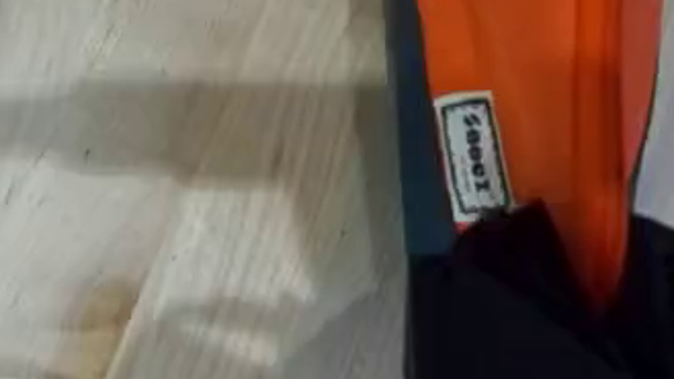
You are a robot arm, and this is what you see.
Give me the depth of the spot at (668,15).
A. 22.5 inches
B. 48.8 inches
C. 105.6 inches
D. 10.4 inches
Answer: D.
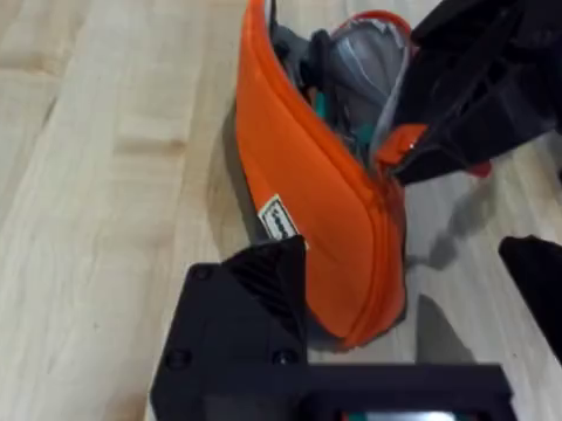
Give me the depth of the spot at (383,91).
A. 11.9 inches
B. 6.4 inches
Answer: A.
